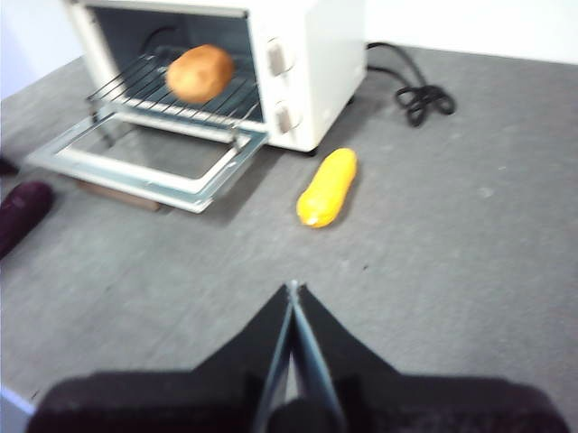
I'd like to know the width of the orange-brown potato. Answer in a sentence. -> The width of the orange-brown potato is 3.4 inches.
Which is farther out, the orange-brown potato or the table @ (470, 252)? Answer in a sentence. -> As for the orange-brown potato and the table, the farther away is the orange-brown potato.
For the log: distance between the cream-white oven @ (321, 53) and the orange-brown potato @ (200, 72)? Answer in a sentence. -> A straight line from the cream-white oven to the orange-brown potato would be 5.8 inches long.
